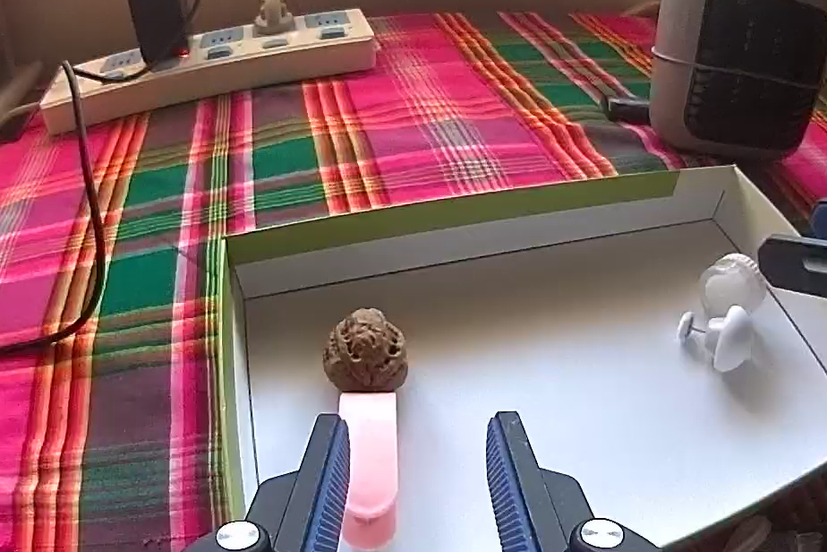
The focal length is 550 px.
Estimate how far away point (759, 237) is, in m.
0.227
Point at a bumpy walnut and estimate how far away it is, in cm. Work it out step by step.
Location: (362, 357)
Edge pixels: (324, 350), (404, 350)
Span in the image = 404 − 324 = 80 px
Physical span ≈ 2.6 cm
Distance = focal length × physical span / span in the image = 550 × 2.6 / 80 = 17.9 cm
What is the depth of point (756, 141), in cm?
28.3
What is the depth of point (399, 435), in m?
0.180
